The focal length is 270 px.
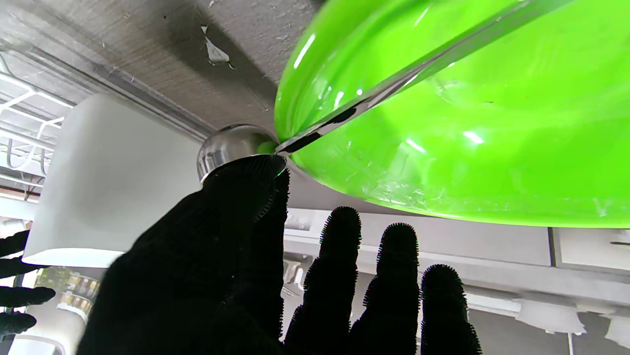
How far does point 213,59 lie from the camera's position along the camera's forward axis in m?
0.14

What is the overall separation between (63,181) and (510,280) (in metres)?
0.46

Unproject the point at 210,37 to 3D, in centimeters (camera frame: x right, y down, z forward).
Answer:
(-4.6, -7.1, 12.7)

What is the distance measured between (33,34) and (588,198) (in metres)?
0.30

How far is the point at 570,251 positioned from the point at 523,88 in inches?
13.37

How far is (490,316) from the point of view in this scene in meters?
0.34

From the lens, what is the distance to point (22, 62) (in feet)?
0.56

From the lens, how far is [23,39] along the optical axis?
149 mm

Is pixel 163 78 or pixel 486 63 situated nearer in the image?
pixel 486 63

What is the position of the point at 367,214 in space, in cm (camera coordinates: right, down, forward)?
(10.6, 4.7, 48.1)

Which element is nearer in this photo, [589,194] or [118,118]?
[589,194]

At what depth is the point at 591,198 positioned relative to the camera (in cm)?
12.9

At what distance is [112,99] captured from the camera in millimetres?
161

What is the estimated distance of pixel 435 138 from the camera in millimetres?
147

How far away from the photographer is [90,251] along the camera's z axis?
0.429 feet

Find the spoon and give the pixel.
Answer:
(231,148)

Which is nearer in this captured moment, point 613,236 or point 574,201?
point 574,201

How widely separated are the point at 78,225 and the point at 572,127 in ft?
0.78
